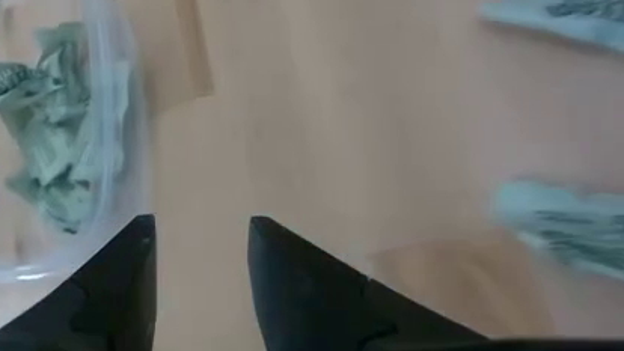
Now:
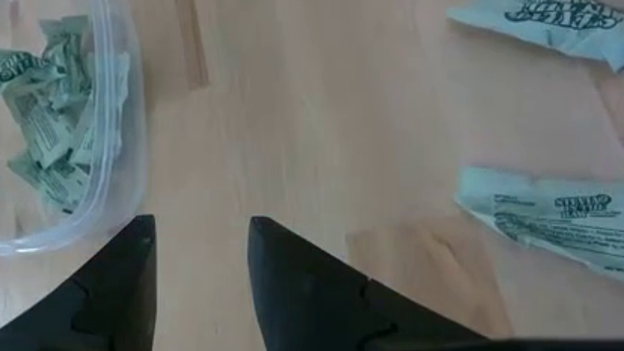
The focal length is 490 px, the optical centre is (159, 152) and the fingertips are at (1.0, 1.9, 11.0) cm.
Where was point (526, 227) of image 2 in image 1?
[577, 248]
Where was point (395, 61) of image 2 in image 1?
[421, 62]
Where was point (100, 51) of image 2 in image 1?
[97, 62]
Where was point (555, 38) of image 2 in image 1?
[604, 34]
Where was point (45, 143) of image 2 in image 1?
[44, 159]
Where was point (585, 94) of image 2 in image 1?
out of view
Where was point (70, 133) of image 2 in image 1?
[69, 148]
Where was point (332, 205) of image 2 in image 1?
[352, 222]
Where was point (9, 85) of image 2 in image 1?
[4, 99]
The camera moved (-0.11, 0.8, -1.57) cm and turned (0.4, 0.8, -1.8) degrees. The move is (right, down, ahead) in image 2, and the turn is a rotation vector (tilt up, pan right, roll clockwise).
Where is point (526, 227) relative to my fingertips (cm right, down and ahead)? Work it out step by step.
In image 1: (577, 248)
Lens distortion: small
Without the rotation = (577, 248) rotated by (-0.4, -0.8, 1.8) degrees = (563, 263)
Shift in x = 563 - 526 = 37 px
Pixels from centre = 563 - 159 = 404 px
Depth = (focal length * move right - pixels from centre * move ahead) / shift = (490 * (-0.11) - 404 * (-1.57)) / 37 = (-53.9 - (-634.28)) / 37 = 580.38 / 37 = 15.7 cm
Right of the camera: about 11.9 cm
Down from the camera: about 2.5 cm
Offset = (right, down, depth) - fingertips = (11.9, 2.5, 15.7) - (1.0, 1.9, 11.0) = (10.9, 0.6, 4.7) cm
Is that point where the fingertips would close? no
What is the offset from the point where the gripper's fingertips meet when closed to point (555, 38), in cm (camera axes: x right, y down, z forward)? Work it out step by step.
In image 1: (604, 34)
Lens distortion: small
Without the rotation = (604, 34) rotated by (-0.4, -0.8, 1.8) degrees = (594, 53)
Shift in x = 594 - 555 = 39 px
Pixels from centre = 594 - 159 = 435 px
Depth = (focal length * move right - pixels from centre * move ahead) / shift = (490 * (-0.11) - 435 * (-1.57)) / 39 = (-53.9 - (-682.95)) / 39 = 629.05 / 39 = 16.1 cm
Right of the camera: about 13.2 cm
Down from the camera: about -3.8 cm
Offset = (right, down, depth) - fingertips = (13.2, -3.8, 16.1) - (1.0, 1.9, 11.0) = (12.2, -5.7, 5.1) cm
Is that point where the fingertips would close? no
